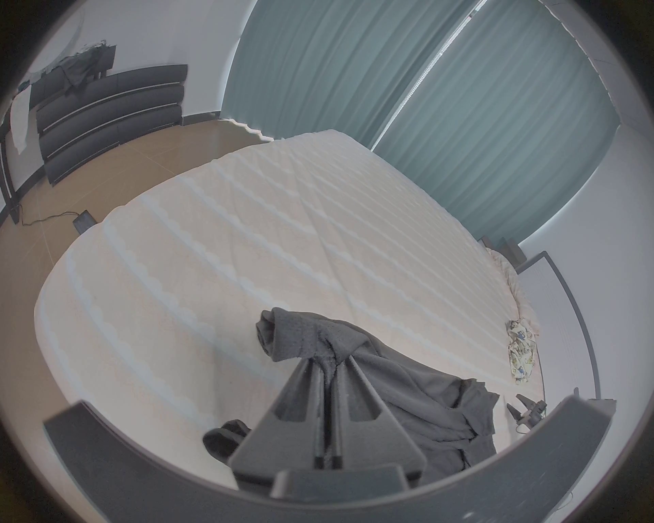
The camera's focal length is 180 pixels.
Which is nearer to the camera, would you say: pixel (413, 190) or pixel (172, 317)?
pixel (172, 317)
Which is nearer to the camera, would you say: pixel (266, 386) or pixel (210, 133)?
pixel (266, 386)
Which is nearer to the camera, would you say: pixel (436, 143) or pixel (243, 236)?
pixel (243, 236)
what is distance of pixel (473, 352) to the camera
Use cm. Leave out the unit.
35.7
how far between pixel (172, 317) and pixel (413, 190)
Use cm. Leave out the unit.
111.9
